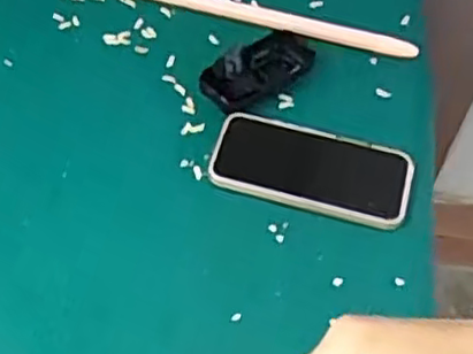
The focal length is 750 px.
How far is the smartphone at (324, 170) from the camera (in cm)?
64.1
